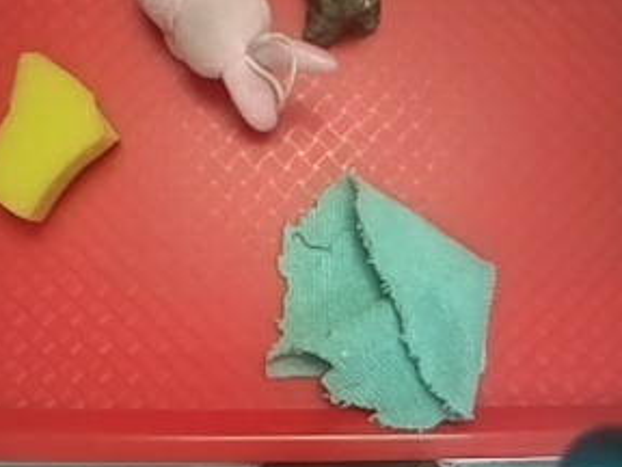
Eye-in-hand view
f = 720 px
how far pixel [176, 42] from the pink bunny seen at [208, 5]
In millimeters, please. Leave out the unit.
19
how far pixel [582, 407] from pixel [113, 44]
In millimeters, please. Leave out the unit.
239
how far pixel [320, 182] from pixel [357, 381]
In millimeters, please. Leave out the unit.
80
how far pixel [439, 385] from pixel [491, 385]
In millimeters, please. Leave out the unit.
28
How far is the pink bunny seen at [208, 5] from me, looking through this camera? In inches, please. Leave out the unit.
10.0
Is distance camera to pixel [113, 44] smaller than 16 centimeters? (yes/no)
no
